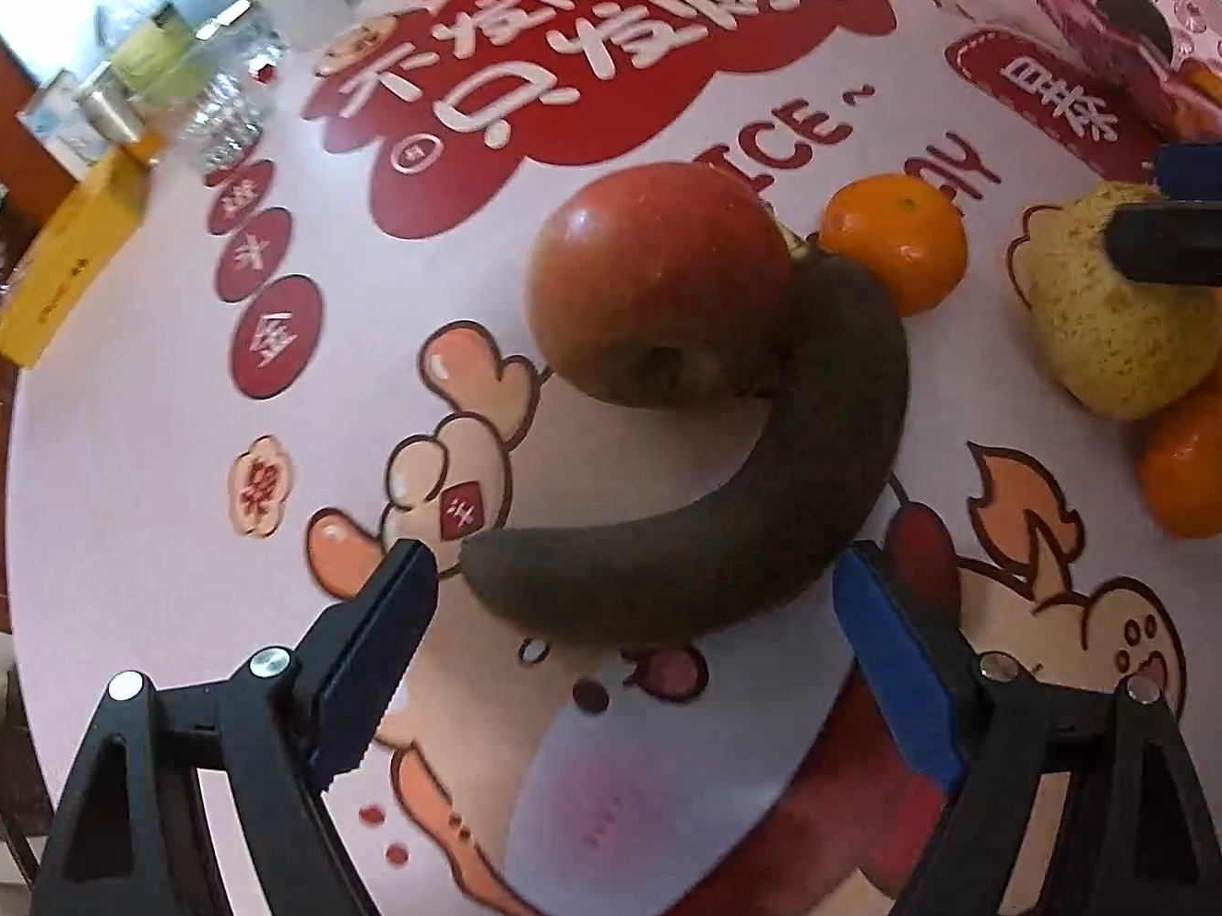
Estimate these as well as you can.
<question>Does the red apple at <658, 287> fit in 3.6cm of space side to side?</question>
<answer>no</answer>
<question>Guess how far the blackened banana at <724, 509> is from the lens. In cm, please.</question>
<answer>Somewhere near 12.1cm.</answer>
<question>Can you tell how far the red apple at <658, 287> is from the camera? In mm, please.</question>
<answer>The red apple at <658, 287> sits about 112mm away.</answer>
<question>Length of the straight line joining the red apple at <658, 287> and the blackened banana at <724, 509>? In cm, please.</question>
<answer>5.0cm</answer>
